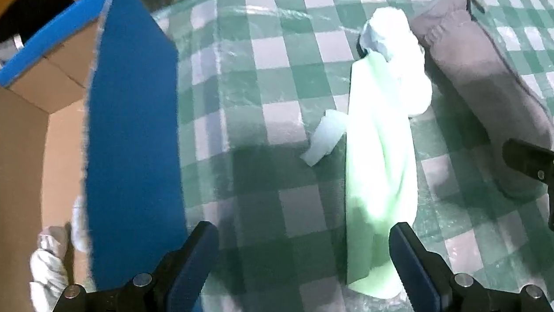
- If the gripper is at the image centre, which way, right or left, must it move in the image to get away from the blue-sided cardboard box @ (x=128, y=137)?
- Right.
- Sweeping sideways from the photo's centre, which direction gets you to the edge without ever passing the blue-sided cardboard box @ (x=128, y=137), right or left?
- Right.
